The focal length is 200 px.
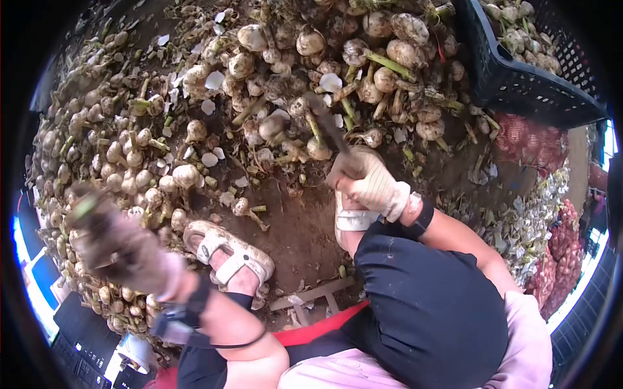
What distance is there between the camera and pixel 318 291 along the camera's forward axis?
54.2cm

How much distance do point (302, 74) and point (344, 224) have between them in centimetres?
29.2

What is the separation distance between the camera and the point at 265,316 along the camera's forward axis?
57.1 cm

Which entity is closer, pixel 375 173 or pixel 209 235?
pixel 375 173

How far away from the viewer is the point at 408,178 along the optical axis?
17.07 inches

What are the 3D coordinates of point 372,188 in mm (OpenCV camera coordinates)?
(72, -19, 257)

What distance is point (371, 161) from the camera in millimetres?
262

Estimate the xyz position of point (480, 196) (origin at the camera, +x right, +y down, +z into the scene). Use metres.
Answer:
(0.494, -0.019, 0.459)

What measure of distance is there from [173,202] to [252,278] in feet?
0.920

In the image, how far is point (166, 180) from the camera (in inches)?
14.24

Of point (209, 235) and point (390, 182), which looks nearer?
point (390, 182)

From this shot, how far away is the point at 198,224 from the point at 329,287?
15.31 inches

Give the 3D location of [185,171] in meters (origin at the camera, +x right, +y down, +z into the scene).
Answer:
(-0.279, -0.065, 0.348)

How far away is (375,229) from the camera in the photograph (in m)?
0.317

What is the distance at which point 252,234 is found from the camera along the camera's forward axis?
0.473 m

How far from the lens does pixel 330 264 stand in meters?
0.527

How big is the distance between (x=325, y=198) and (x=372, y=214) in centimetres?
12.8

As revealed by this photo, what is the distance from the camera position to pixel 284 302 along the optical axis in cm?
54.1

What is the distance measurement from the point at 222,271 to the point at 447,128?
0.629 meters

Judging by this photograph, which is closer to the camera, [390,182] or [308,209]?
[390,182]

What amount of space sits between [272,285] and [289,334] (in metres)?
0.165
